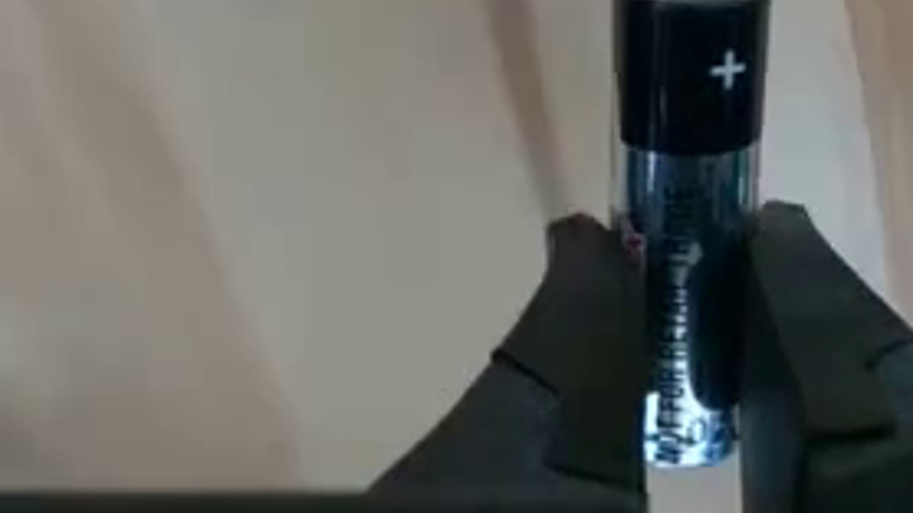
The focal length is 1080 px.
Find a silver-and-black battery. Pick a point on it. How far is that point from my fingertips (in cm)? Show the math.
Where the fingertips would meet: at (631, 280), depth ~ 10.9 cm
Silver-and-black battery: at (688, 8), depth ~ 9.0 cm
Forward = object depth - fingertip depth = 9.0 - 10.9 = -1.9 cm
Right of the fingertips ~ 0.3 cm
Down from the fingertips ~ -2.6 cm
Total distance = sqrt(forward**2 + right**2 + down**2) = sqrt((-1.9)**2 + 0.3**2 + (-2.6)**2) = 3.2 cm
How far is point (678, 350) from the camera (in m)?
0.084
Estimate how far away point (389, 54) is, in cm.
13.3
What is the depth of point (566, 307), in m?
0.085
